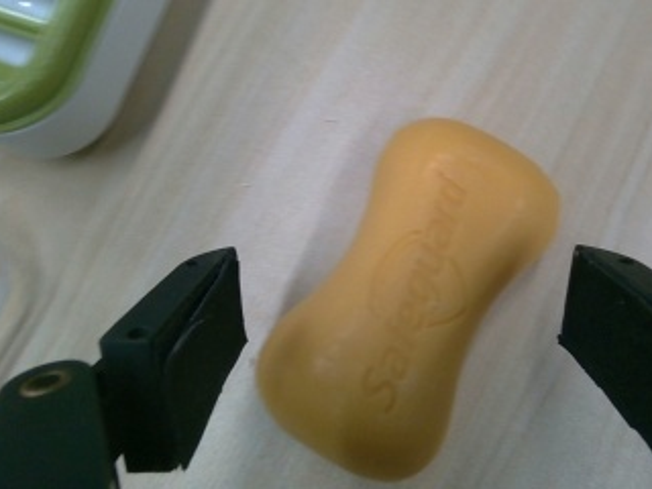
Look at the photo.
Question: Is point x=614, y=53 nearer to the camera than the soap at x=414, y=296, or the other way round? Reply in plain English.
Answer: The soap at x=414, y=296 is the nearer one.

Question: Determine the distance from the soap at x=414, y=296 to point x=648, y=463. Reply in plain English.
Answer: ~0.092 m

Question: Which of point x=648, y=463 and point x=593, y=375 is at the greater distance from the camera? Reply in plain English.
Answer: That's point x=648, y=463.

